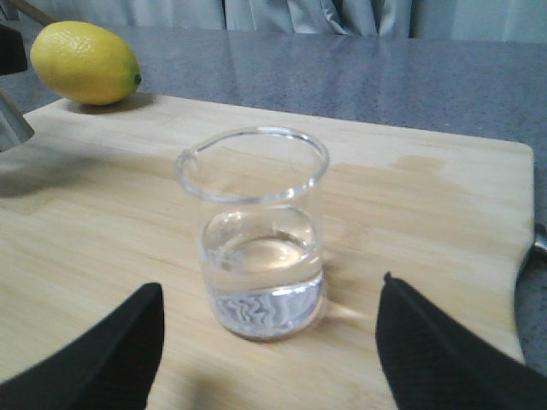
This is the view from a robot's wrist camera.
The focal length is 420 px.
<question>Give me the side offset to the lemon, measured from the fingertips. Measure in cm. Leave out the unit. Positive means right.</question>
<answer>-13.9</answer>
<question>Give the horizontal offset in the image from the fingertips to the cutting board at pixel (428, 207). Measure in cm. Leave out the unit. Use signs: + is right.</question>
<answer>+7.5</answer>
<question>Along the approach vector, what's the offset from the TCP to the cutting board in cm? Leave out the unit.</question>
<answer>9.2</answer>
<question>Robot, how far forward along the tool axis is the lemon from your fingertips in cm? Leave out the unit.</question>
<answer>23.7</answer>
